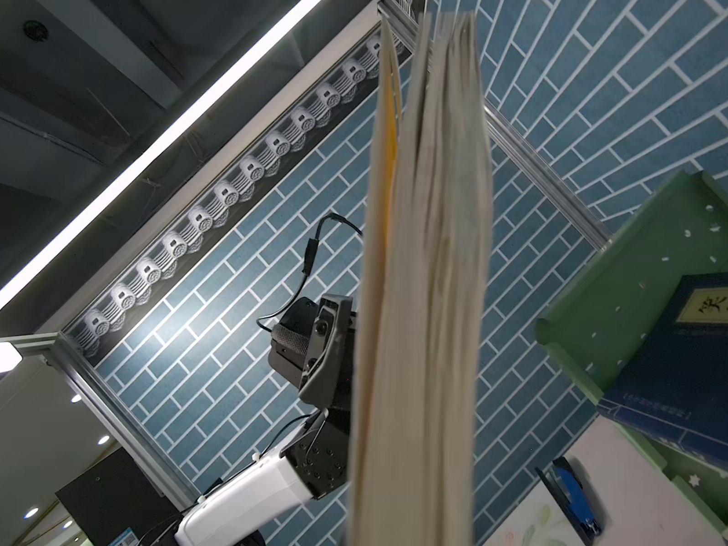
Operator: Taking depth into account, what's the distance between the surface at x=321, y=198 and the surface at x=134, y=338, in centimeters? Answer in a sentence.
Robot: The actual distance between the surface at x=321, y=198 and the surface at x=134, y=338 is close to 50.9 centimeters.
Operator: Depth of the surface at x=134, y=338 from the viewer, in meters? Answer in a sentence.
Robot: Measured from the camera, the surface at x=134, y=338 is 0.744 meters away.
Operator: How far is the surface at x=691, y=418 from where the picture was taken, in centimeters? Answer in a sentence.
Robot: Relative to the camera, the surface at x=691, y=418 sits at a depth of 15.9 centimeters.
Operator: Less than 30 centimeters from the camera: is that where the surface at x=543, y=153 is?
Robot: nope
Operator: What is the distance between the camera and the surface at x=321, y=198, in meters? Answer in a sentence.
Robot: Along the camera's viewing axis, the surface at x=321, y=198 is 0.724 meters out.
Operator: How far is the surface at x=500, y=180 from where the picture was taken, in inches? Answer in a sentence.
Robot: Along the camera's viewing axis, the surface at x=500, y=180 is 27.2 inches out.
